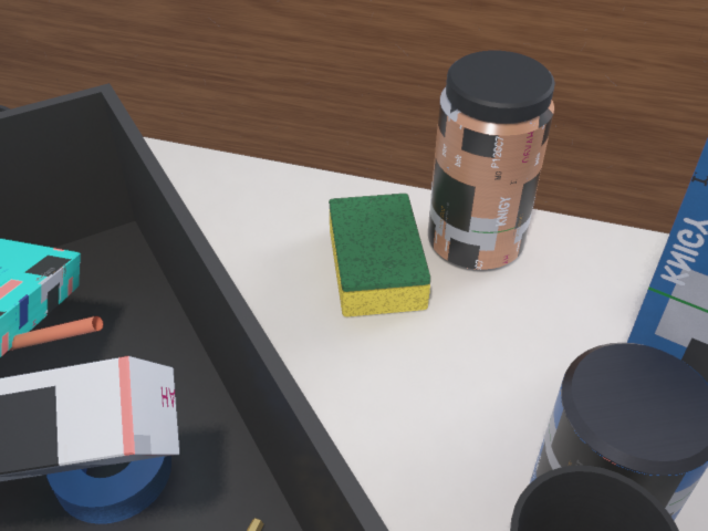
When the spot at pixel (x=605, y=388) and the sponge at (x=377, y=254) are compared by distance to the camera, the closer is the spot at pixel (x=605, y=388).
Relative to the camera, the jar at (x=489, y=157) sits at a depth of 49 cm.
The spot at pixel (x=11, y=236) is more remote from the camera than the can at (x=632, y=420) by 21 cm.
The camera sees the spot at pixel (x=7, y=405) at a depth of 31 cm.
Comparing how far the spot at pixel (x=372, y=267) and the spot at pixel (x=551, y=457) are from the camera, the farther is the spot at pixel (x=372, y=267).
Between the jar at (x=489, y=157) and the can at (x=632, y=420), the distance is 21 cm.
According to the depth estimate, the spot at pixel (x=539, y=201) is 99 cm from the camera.
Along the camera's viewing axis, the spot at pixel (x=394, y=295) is 53 cm out.
